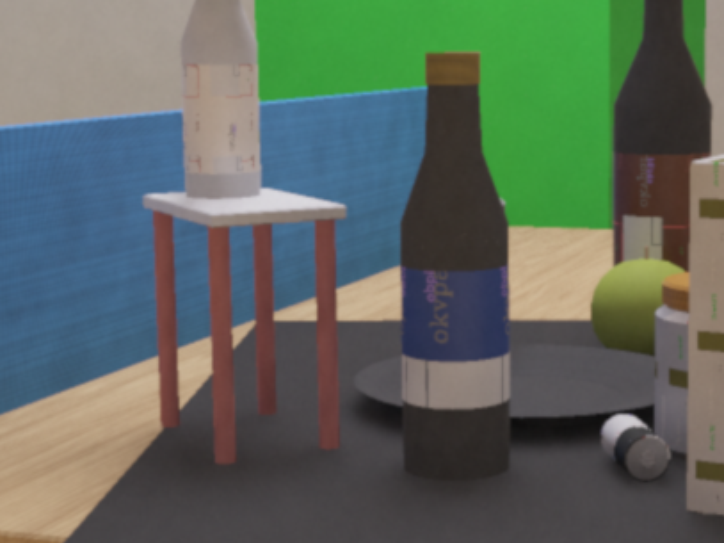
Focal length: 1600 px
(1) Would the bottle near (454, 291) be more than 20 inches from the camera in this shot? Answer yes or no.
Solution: Yes.
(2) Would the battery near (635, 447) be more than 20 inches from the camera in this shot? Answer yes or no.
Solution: Yes.
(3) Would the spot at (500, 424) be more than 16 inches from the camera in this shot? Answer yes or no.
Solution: Yes.
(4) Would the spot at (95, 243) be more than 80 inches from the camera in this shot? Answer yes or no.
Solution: No.
